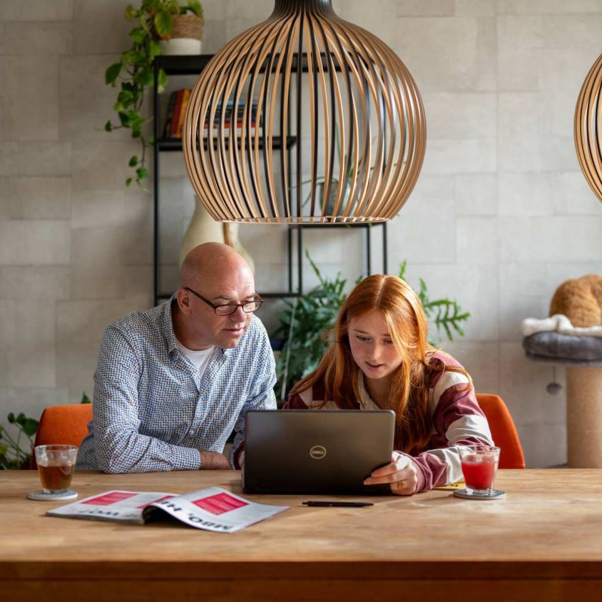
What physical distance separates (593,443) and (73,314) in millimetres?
2570

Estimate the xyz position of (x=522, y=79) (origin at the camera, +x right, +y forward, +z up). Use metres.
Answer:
(1.10, 4.09, 1.10)

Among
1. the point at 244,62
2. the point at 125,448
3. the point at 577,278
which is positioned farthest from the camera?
the point at 577,278

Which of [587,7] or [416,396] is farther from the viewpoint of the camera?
[587,7]

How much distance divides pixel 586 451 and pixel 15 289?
9.39ft

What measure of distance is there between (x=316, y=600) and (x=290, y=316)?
2.72 m

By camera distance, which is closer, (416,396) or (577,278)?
(416,396)

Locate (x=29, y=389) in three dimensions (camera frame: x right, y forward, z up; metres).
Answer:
(-1.36, 4.11, -0.44)

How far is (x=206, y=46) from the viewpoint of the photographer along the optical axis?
4.06 meters

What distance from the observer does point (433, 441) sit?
208cm

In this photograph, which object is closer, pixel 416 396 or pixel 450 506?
pixel 450 506

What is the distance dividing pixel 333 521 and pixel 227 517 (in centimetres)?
20

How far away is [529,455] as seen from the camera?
4.14m

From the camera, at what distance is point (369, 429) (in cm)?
168

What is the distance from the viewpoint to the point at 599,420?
377 centimetres

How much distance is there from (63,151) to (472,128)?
6.67 feet

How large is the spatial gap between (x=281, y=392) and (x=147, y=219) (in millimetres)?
1091

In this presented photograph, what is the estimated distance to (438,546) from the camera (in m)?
1.36

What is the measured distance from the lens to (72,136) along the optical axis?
4070 mm

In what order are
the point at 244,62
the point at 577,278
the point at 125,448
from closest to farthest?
the point at 244,62
the point at 125,448
the point at 577,278

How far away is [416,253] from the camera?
4129 mm

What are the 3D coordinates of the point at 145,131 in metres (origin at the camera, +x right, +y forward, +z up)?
(-0.77, 4.08, 0.84)

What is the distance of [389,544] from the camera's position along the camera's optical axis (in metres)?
1.37
